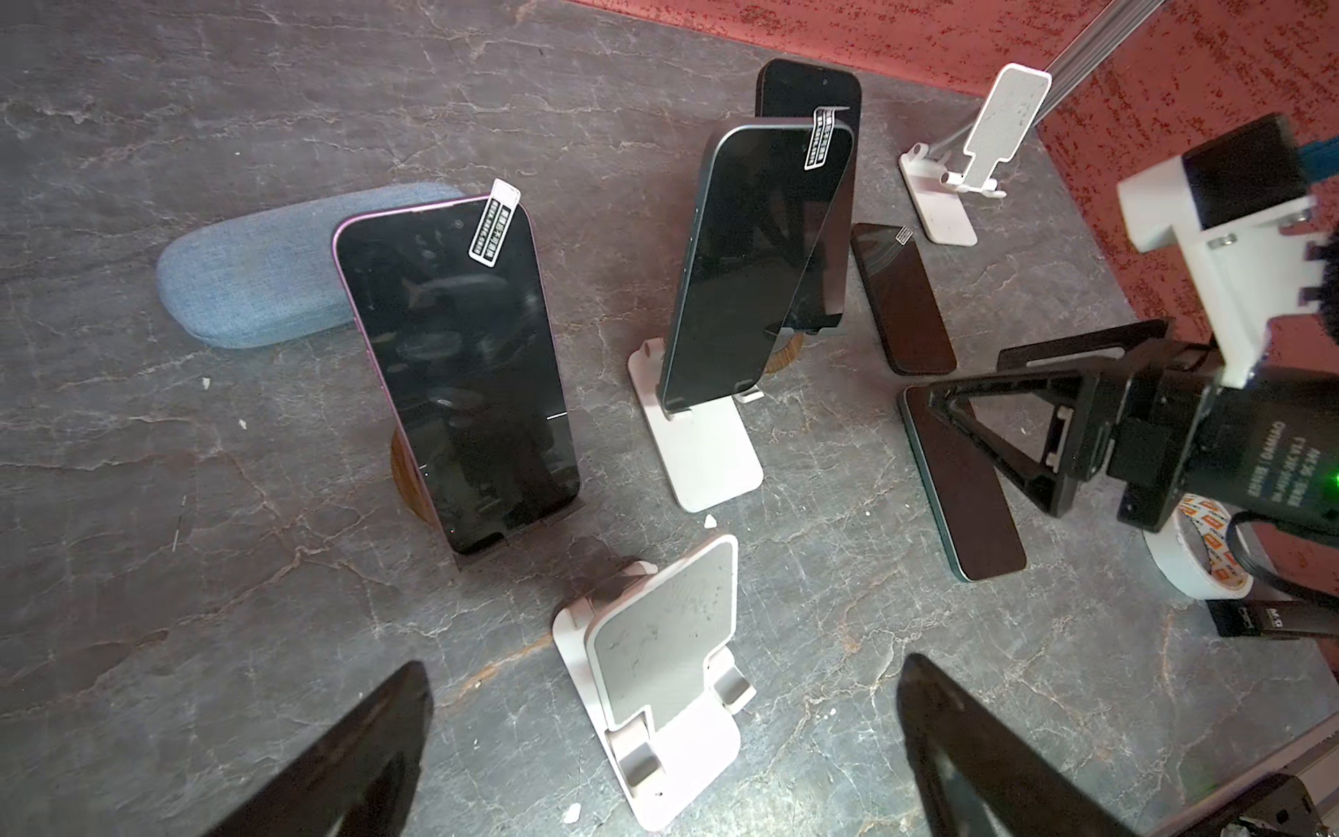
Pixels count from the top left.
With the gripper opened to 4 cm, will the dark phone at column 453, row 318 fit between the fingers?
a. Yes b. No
b
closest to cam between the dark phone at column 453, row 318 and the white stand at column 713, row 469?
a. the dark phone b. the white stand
a
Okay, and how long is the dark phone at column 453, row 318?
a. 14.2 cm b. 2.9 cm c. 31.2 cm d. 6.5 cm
a
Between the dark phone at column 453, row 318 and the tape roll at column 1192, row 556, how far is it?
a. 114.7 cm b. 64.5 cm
b
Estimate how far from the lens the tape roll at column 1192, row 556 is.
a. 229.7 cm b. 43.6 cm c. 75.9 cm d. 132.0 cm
b
